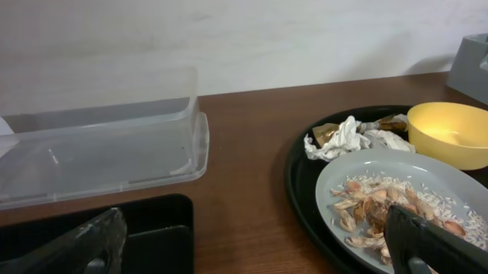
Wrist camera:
**To centre the grey-green plate at [400, 163] by trimming the frame, which side should I trim, right or left?
A) left
B) right**
A

**Which way, right or left, should a helper shove the white tissue at [347, 141], as seen by the camera, so the gap between it and the gripper shrinks?
A) right
B) left**
B

**To keep a napkin apart from the grey-green plate at [400, 163], which side of the photo, right or left, should it be placed on?
A) left
B) right**
A

